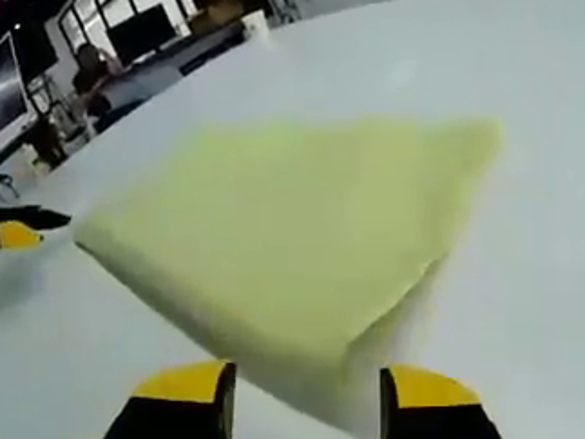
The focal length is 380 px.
The range from the camera to point (x=297, y=292) is 201 mm.
Looking through the camera, point (x=383, y=321) is about 167 mm away.
The distance from the camera to point (x=192, y=224) is 307 mm.
